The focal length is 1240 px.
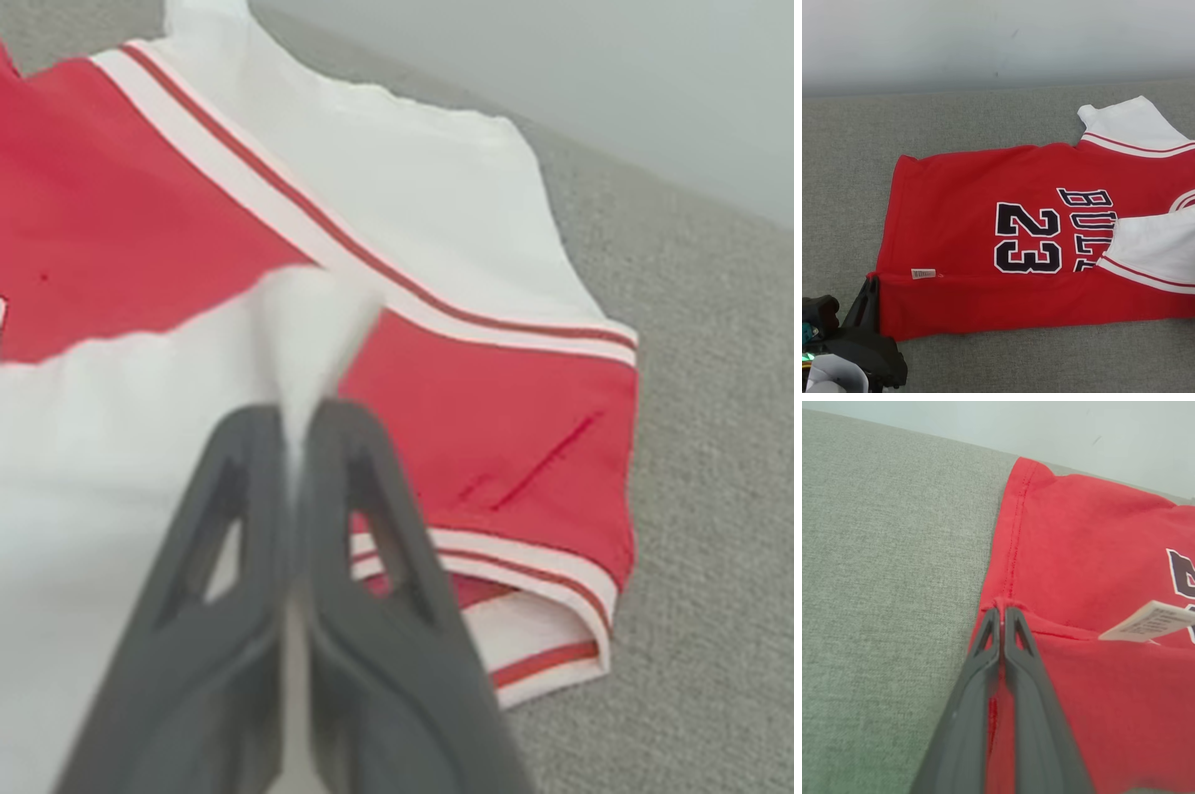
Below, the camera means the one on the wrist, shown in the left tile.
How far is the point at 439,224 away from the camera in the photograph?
336 mm

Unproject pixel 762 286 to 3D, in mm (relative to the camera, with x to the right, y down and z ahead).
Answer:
(112, -34, 383)

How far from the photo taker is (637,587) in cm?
27.4

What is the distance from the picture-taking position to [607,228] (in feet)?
1.232

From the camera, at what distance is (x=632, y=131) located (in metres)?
0.559

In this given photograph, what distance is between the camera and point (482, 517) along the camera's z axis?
0.257 meters

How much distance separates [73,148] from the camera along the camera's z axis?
291 millimetres

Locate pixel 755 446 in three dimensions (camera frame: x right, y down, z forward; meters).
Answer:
(0.093, 0.013, 0.323)

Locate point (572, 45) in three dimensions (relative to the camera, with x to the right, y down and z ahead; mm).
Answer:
(76, -153, 541)

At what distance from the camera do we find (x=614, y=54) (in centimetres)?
53.8

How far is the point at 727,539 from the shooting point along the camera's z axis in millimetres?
294

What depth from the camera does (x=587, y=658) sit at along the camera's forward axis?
0.830ft
